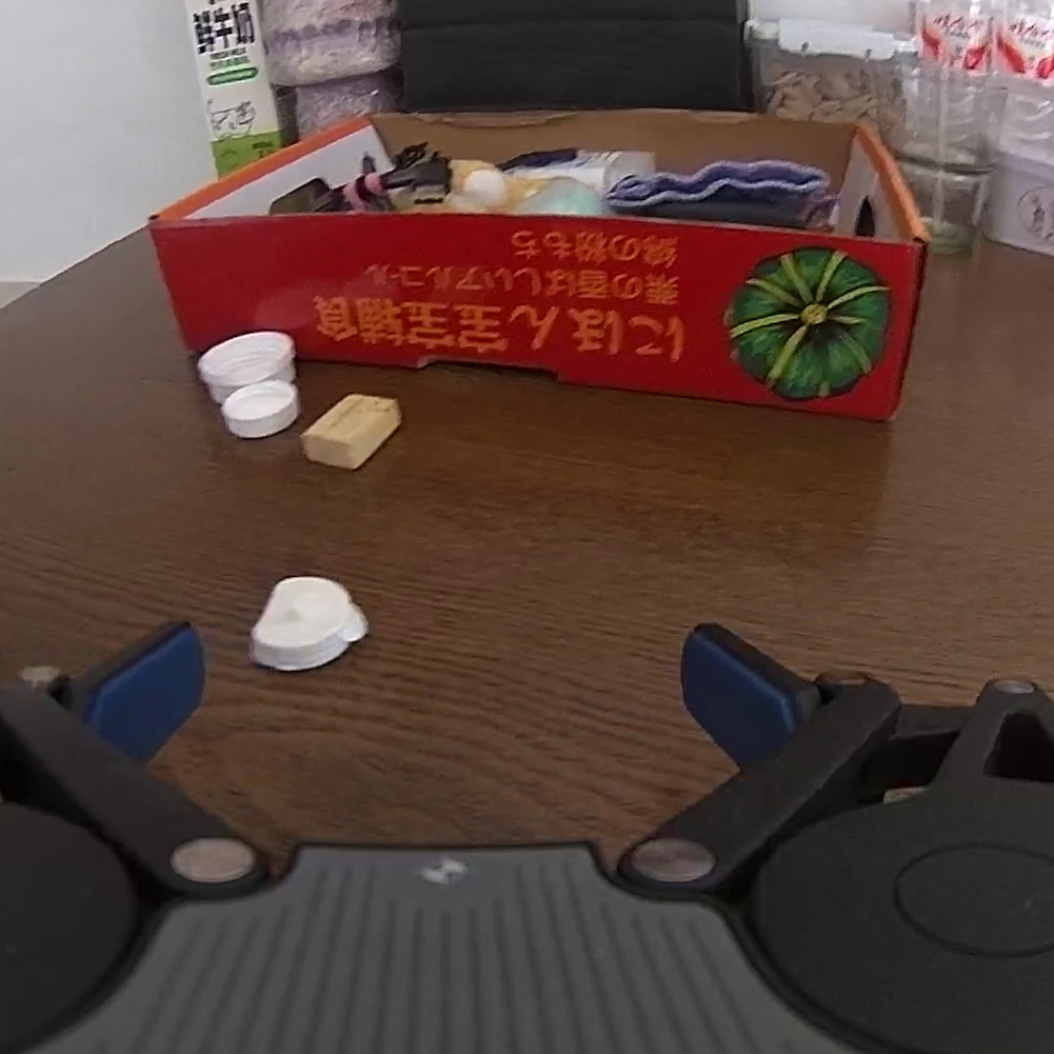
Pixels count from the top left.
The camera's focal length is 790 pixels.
Operator: Before I do anything, I need to know how wide the small white roll is. Give it in cm.
Robot: From the image, the width of the small white roll is estimated at 3.0 centimetres.
Operator: Estimate the distance from the camera to the small white roll. Give it in cm.
Robot: The depth of the small white roll is 19.9 centimetres.
